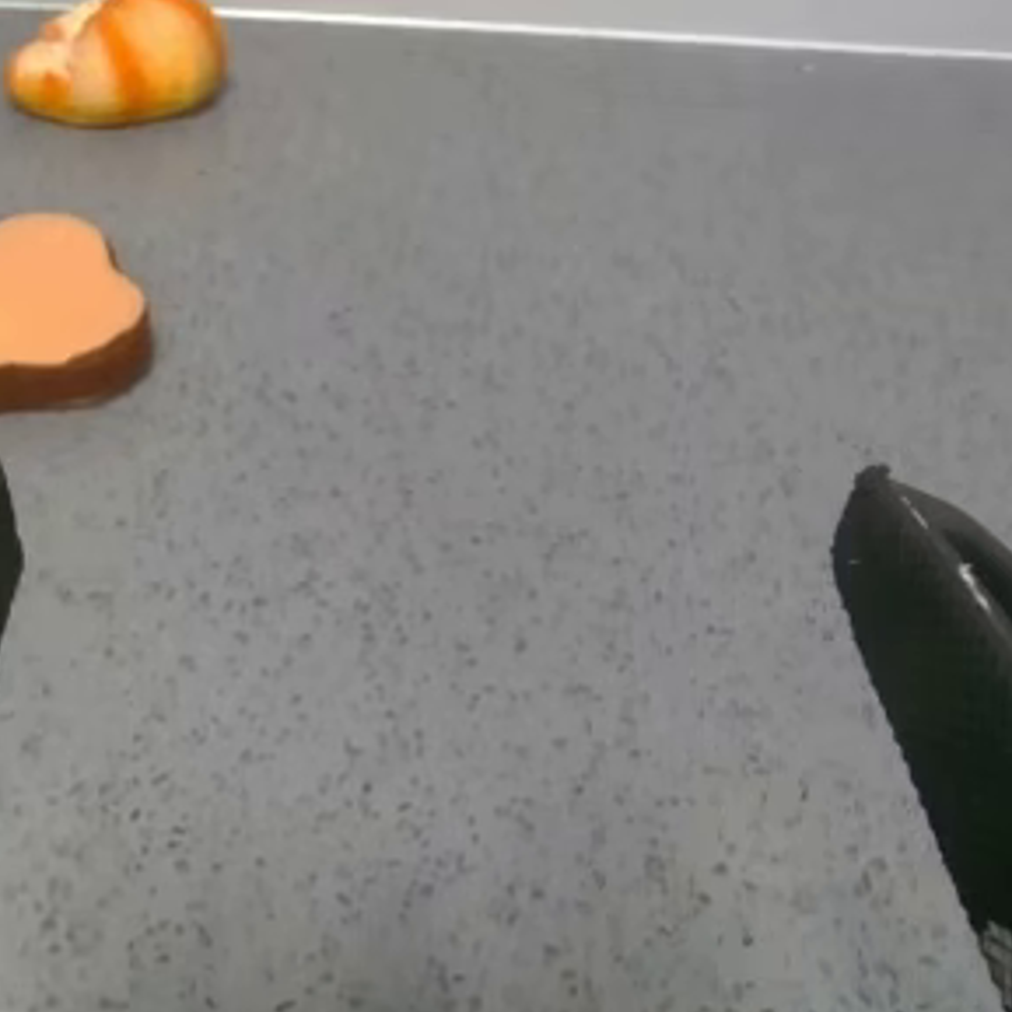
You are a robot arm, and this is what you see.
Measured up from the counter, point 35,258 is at 0.02 m.
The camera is 0.26 m above the counter.
